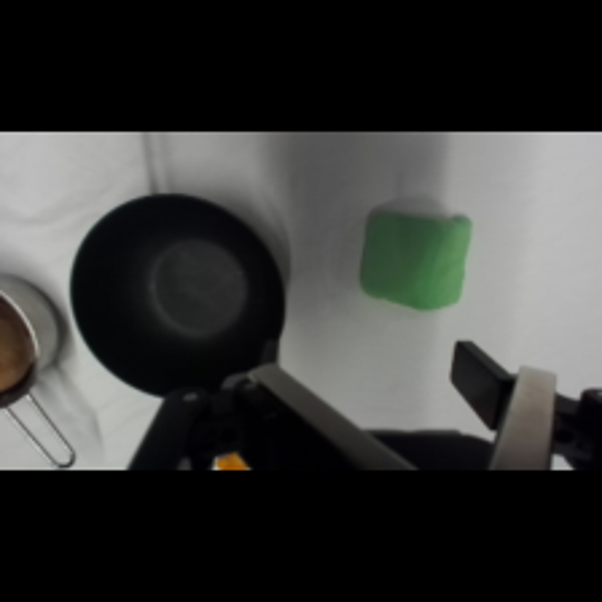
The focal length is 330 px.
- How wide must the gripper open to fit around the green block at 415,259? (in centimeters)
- About 8.8 centimeters.
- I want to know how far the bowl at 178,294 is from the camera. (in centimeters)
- About 32.1 centimeters.
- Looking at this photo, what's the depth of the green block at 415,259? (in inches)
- About 11.0 inches.
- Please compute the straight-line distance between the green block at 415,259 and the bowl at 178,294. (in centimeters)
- About 22.5 centimeters.
